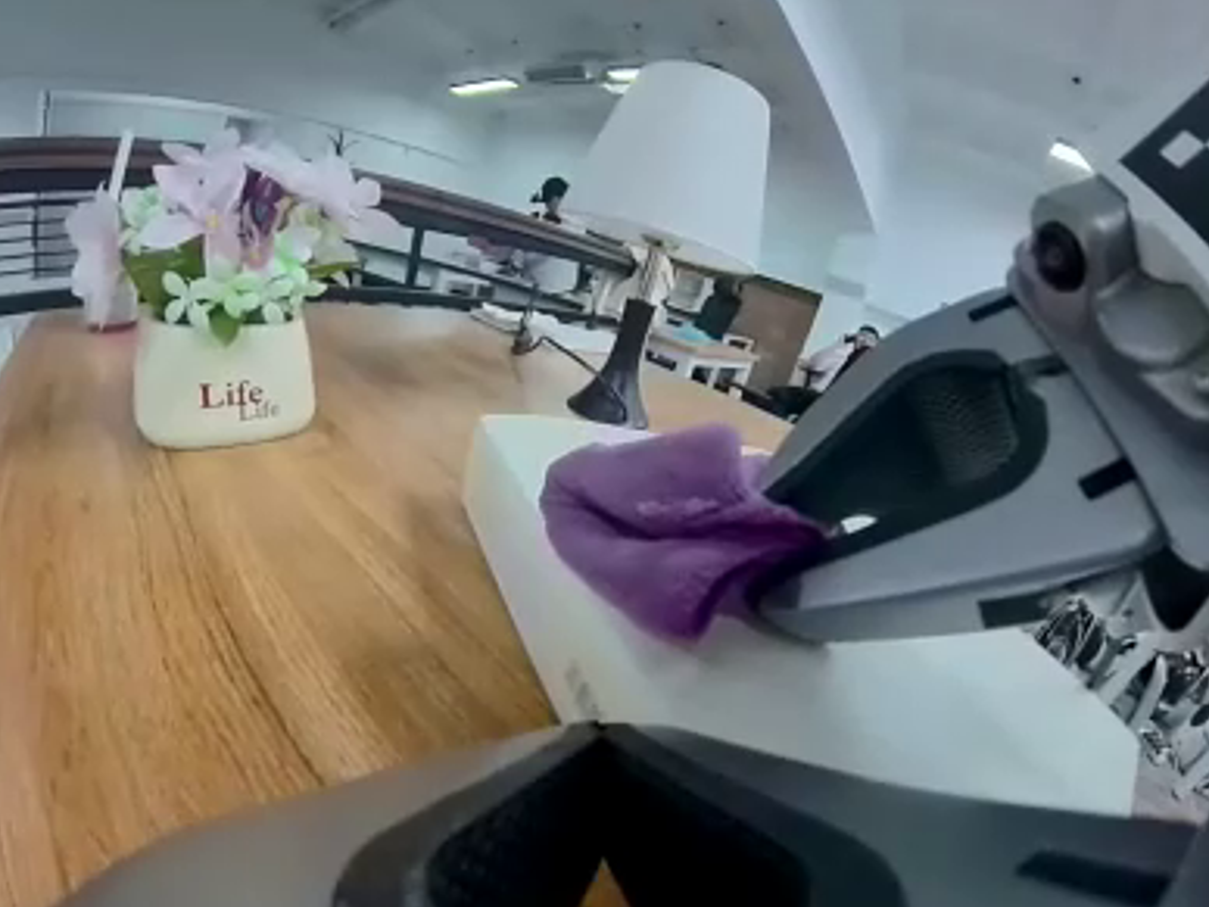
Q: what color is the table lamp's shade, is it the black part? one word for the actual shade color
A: White
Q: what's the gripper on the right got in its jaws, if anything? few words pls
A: a purple cloth
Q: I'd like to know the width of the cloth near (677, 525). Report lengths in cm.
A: 7.0
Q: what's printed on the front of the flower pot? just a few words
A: the word "Life", twice
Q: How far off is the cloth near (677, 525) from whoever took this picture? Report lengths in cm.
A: 12.0
